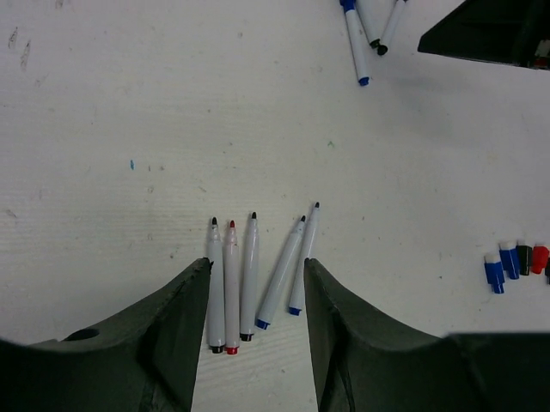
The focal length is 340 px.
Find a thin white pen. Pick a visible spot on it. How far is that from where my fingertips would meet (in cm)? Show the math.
Where the fingertips would meet: at (261, 263), depth ≈ 14.8 cm
Thin white pen: at (253, 238), depth ≈ 24.1 cm
Ahead = object depth − fingertip depth = 24.1 − 14.8 = 9.3 cm
Right of the fingertips ≈ -1.1 cm
Down from the fingertips ≈ -0.3 cm
Total distance = √(ahead² + right² + down²) = √(9.3² + (-1.1)² + (-0.3)²) = 9.4 cm
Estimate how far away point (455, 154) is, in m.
0.360
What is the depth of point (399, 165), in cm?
31.9
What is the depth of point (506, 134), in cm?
41.1
